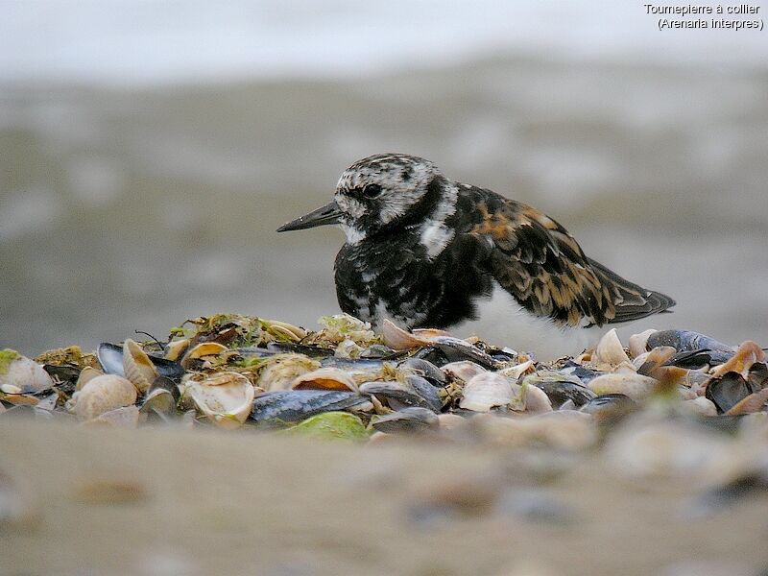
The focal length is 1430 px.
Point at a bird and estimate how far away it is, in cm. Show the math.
Location: (468, 262)
Opposite edges: (289, 222), (666, 311)
Size in pixels = √((666 - 289)² + (311 - 222)²) = 387 px
Physical size ≈ 22.7 cm
Distance = focal length × physical size / size in pixels = 1430 × 22.7 / 387 = 83.9 cm
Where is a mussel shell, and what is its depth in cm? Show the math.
Location: (303, 404)
Opposite edges: (251, 412), (370, 400)
Size in pixels = √((370 - 251)² + (412 - 400)²) = 120 px
Physical size ≈ 5.3 cm
Distance = focal length × physical size / size in pixels = 1430 × 5.3 / 120 = 63.2 cm
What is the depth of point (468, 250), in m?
0.818
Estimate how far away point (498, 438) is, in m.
0.552
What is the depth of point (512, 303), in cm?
82.7
